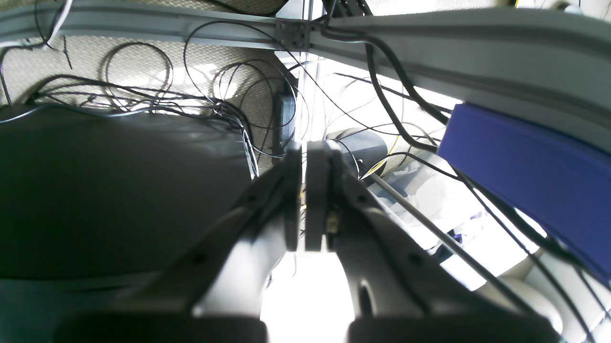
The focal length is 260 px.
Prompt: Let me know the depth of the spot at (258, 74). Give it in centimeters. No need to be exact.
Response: approx. 65 centimeters

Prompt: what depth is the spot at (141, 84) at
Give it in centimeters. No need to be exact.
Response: approx. 59 centimeters

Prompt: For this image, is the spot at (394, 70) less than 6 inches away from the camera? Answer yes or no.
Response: no

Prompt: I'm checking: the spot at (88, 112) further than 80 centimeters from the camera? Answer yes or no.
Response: no

